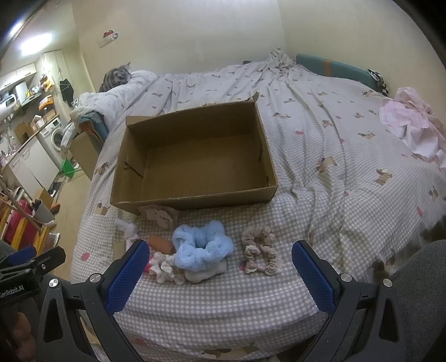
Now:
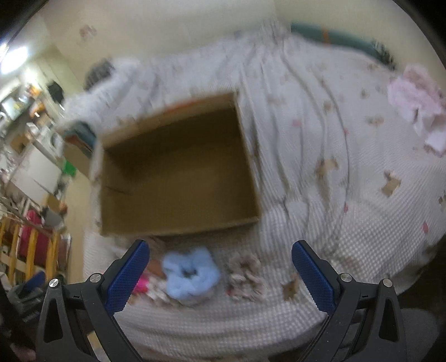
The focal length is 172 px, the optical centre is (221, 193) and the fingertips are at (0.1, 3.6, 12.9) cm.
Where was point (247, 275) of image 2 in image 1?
[261, 248]
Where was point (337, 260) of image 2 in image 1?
[345, 234]
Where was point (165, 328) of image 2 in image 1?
[166, 309]
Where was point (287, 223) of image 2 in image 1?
[296, 204]
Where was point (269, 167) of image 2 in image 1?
[276, 163]
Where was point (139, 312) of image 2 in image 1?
[136, 291]
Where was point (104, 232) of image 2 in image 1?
[113, 201]
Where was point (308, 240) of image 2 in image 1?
[316, 218]
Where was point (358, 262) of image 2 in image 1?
[364, 235]
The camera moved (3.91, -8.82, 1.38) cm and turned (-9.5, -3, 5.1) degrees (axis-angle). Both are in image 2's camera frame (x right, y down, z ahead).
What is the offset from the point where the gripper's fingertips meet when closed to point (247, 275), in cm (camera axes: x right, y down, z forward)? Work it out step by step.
Match in image 1: (261, 248)
Lens distortion: too large to triangulate
Depth ~ 23.4 cm
Right of the camera ~ 3.8 cm
Down from the camera ~ 12.4 cm
From the fingertips = (right, down, depth) - fingertips = (3.8, 12.4, 23.4) - (0.1, 3.6, 12.9) = (3.7, 8.8, 10.5) cm
Between the fingers? no
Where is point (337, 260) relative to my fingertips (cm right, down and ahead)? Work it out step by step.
Match in image 1: (345, 234)
Lens distortion: too large to triangulate
Depth ~ 19.7 cm
Right of the camera ~ 17.2 cm
Down from the camera ~ 10.0 cm
From the fingertips = (right, down, depth) - fingertips = (17.2, 10.0, 19.7) - (0.1, 3.6, 12.9) = (17.1, 6.4, 6.8) cm
Between the fingers? no
